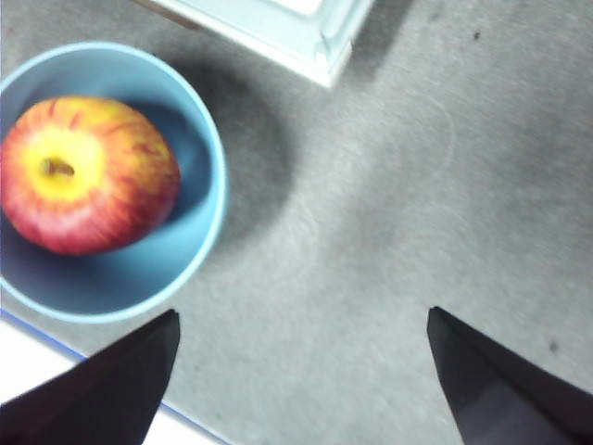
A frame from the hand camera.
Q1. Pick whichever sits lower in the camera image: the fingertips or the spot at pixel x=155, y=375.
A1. the spot at pixel x=155, y=375

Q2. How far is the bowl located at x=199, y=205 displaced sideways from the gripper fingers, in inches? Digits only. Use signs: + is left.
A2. +2.3

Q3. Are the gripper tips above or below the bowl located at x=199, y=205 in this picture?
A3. below

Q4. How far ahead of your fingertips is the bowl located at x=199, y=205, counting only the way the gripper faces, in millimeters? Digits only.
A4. 113

